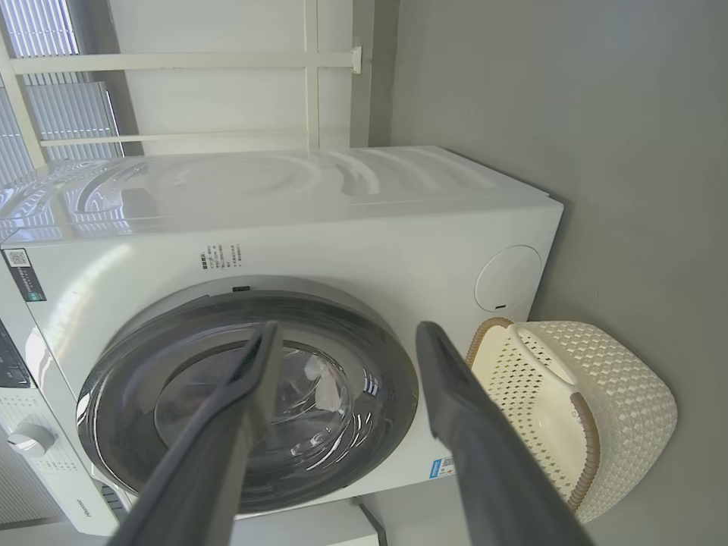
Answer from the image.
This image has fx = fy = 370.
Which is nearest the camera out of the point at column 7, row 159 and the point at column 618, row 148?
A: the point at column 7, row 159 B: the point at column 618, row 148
B: the point at column 618, row 148
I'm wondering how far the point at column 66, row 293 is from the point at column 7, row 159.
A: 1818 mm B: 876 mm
B: 876 mm
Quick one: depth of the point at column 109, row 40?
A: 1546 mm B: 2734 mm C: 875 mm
C: 875 mm
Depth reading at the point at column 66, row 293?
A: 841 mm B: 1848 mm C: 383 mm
C: 383 mm
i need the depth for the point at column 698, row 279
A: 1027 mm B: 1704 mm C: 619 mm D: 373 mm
D: 373 mm
